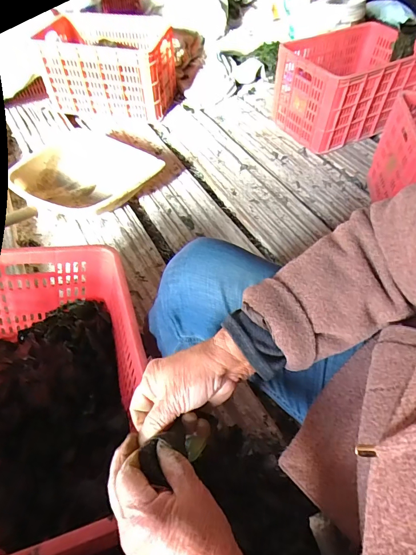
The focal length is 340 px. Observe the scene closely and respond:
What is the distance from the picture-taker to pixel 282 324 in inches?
12.52

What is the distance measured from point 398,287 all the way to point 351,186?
1164mm

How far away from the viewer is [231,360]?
12.75 inches

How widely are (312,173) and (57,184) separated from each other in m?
1.00

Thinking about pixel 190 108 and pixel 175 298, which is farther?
pixel 190 108

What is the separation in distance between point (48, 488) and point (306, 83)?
1578mm

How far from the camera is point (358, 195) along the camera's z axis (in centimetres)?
132.2

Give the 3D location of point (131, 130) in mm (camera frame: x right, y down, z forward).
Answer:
(-362, -690, 1622)

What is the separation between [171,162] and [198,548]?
1.38m

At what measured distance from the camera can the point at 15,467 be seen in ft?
2.21

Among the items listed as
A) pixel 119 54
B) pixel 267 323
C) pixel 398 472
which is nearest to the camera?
pixel 398 472

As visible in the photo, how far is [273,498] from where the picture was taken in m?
0.68

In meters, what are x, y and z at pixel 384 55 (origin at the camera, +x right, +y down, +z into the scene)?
(0.880, -1.108, 1.720)

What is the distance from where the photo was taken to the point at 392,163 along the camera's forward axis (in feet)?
3.86

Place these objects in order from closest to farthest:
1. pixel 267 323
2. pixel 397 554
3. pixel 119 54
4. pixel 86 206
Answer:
pixel 397 554 → pixel 267 323 → pixel 86 206 → pixel 119 54

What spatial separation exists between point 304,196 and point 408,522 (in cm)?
125.7

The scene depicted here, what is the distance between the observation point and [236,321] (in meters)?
0.34

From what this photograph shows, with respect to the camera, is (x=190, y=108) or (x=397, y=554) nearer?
(x=397, y=554)

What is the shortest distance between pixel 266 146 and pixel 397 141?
0.57 m

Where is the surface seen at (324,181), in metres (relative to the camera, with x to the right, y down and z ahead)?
(0.469, -0.386, 1.390)

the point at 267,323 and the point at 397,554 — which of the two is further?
the point at 267,323

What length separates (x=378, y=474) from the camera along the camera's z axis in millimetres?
196

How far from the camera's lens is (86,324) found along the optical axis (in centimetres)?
77.7
